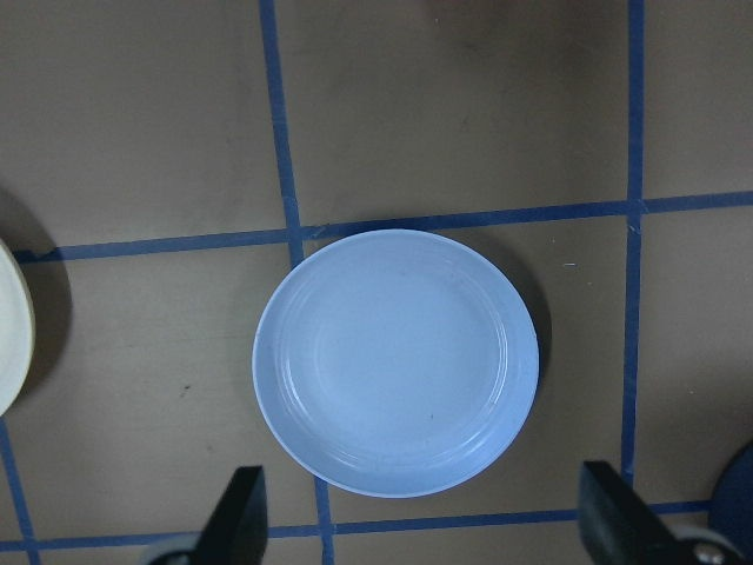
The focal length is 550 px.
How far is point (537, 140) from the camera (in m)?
0.37
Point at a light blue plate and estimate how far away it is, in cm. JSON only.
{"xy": [395, 364], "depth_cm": 40.5}
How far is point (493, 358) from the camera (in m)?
0.40
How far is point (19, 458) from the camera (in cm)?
43.5
